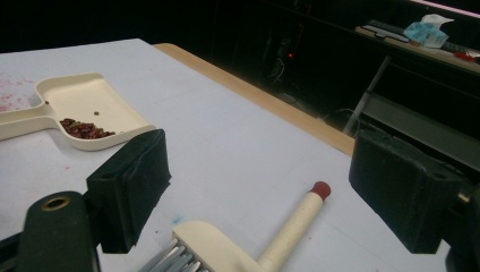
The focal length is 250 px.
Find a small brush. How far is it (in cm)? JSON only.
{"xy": [202, 251], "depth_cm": 20.3}
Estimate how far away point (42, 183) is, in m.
0.25
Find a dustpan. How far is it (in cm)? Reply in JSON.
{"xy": [78, 98], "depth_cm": 37.7}
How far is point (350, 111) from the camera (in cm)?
165.5
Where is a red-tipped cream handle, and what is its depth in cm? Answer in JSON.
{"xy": [274, 257], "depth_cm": 21.6}
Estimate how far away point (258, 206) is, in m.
0.28
